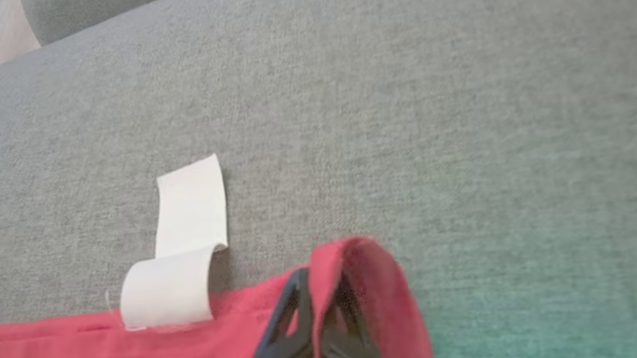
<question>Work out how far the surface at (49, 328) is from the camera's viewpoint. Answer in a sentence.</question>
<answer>Measured from the camera, the surface at (49, 328) is 126 mm away.</answer>
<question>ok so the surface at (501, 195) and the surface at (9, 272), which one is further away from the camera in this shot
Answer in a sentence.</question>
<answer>Of the surface at (501, 195) and the surface at (9, 272), the one with the larger depth is the surface at (9, 272).</answer>
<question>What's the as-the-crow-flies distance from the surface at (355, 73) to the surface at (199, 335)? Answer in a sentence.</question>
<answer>A straight line from the surface at (355, 73) to the surface at (199, 335) would be 97 mm long.</answer>
